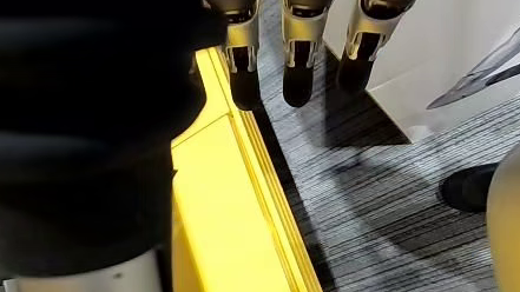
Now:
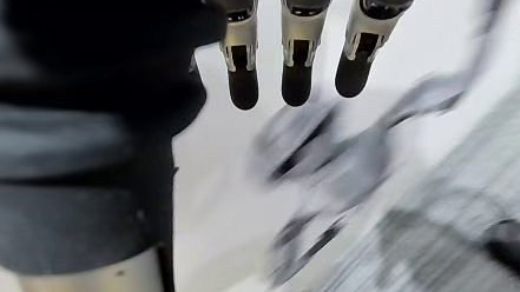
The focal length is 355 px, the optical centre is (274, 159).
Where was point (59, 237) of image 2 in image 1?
on the gripper
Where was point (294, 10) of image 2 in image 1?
on the gripper
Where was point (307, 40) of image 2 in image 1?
on the gripper
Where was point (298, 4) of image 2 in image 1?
on the gripper
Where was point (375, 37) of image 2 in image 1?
on the gripper
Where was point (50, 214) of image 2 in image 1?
on the gripper
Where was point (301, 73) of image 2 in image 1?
on the gripper
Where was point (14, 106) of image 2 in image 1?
on the gripper
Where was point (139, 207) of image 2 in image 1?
on the gripper
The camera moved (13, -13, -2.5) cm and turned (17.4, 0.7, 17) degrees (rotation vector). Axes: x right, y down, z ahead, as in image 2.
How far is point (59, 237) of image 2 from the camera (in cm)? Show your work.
Same point in image 1: it moves with the camera, so can't triangulate
Depth by eye ~ 5.3 cm
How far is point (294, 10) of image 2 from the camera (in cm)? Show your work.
Same point in image 1: it moves with the camera, so can't triangulate
Depth by eye ~ 11.7 cm
